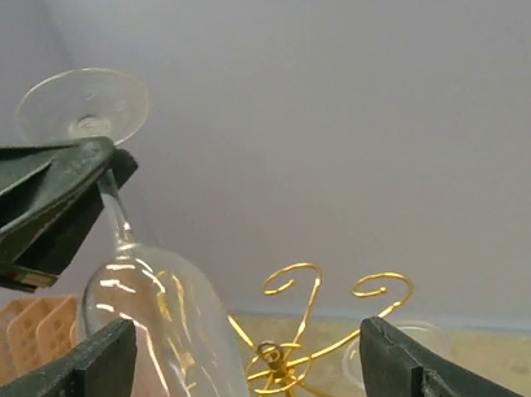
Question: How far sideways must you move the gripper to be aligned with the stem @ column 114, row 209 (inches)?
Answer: 2.5 to the left

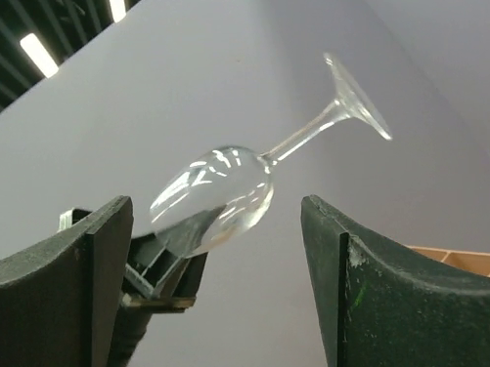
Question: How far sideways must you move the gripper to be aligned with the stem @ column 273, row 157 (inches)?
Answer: 1.6 to the right

